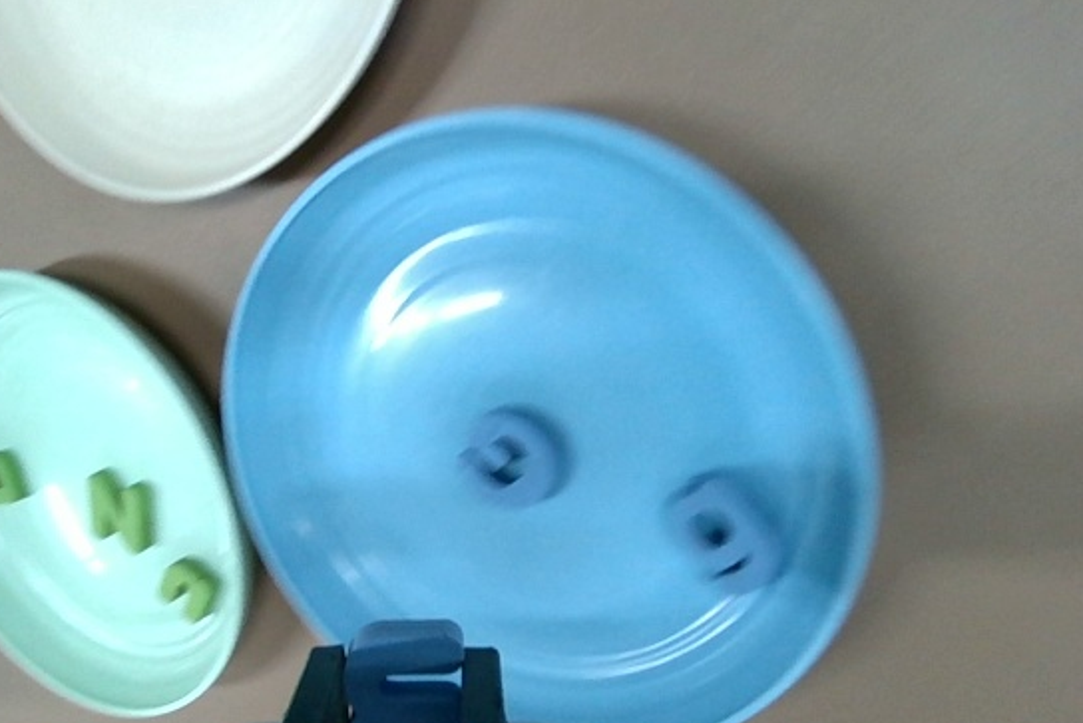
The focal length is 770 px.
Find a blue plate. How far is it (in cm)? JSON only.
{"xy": [522, 341], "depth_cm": 23.3}
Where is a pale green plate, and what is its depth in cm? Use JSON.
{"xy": [22, 367], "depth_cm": 34.5}
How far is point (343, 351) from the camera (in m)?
0.262
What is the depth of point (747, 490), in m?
0.216
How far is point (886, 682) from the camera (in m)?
0.223
